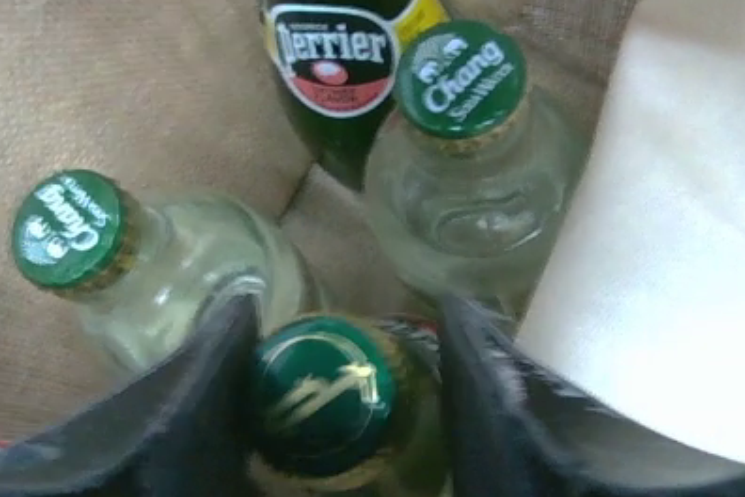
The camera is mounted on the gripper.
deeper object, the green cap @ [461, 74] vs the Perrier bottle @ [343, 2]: The Perrier bottle
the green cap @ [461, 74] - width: 2.6 cm
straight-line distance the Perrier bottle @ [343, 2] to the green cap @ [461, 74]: 5.8 cm
